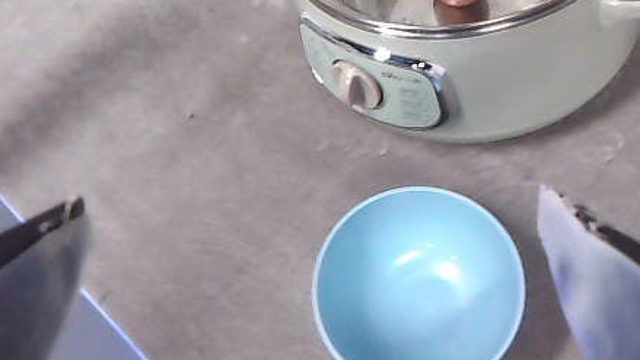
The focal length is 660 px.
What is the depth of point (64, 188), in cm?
55.0
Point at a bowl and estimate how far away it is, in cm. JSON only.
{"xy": [419, 273], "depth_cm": 42.1}
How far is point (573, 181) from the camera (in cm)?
44.2
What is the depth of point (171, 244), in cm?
49.3
